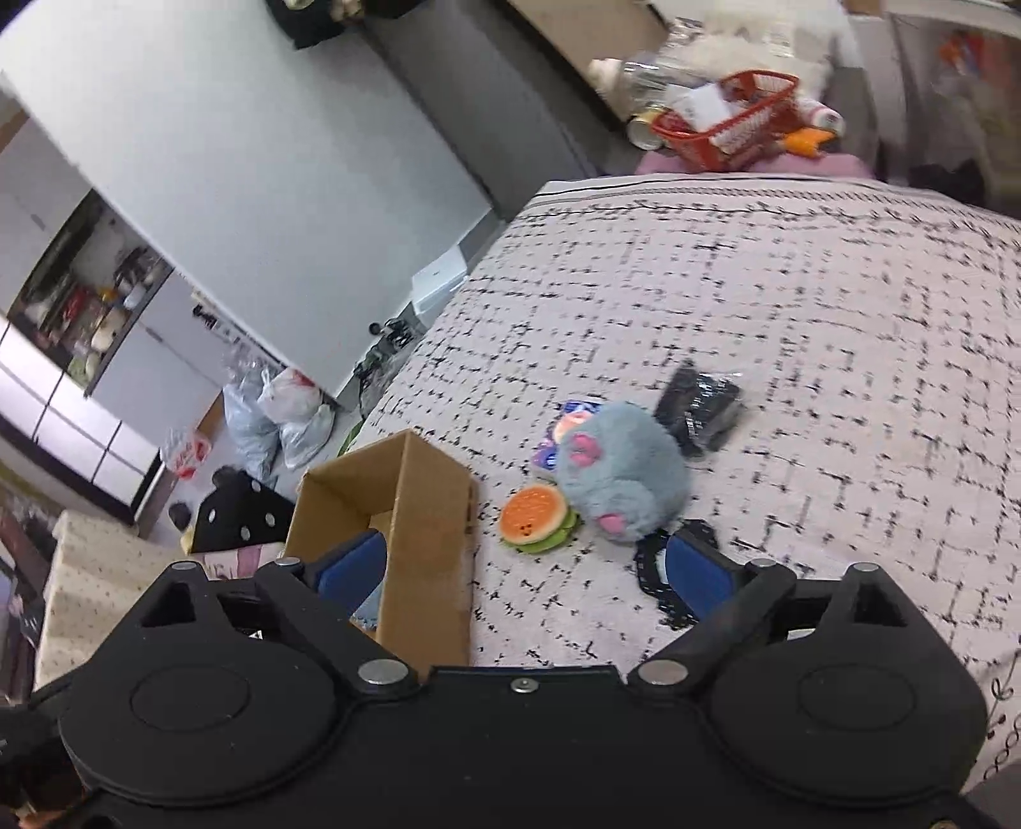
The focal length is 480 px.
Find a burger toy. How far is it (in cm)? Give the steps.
Position in the image: (532, 517)
Opposite edges: (514, 494), (554, 548)
Size in pixels = sqrt((554 - 514)^2 + (548 - 494)^2) = 67 px
Actual size: about 5.2 cm
Depth = focal length * actual size / size in pixels = 480 * 5.2 / 67 = 37.3 cm
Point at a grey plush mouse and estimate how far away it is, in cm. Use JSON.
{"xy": [621, 472], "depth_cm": 28.7}
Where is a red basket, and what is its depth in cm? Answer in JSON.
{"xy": [727, 131], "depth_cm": 46.3}
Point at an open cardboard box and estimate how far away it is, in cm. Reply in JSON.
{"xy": [427, 511], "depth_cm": 35.3}
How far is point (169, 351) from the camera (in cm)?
192.4
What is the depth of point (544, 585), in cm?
34.0
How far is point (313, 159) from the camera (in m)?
1.173
